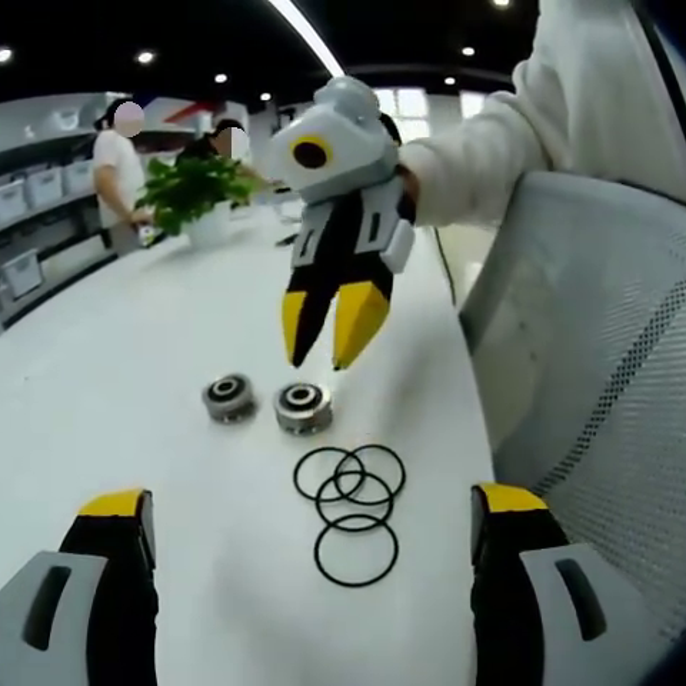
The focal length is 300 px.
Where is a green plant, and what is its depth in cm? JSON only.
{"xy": [182, 192], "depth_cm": 67.8}
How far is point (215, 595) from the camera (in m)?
0.11
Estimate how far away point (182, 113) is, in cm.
283.9
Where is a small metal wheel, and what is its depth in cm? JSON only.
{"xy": [230, 400], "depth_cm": 22.0}
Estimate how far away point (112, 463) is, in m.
0.19
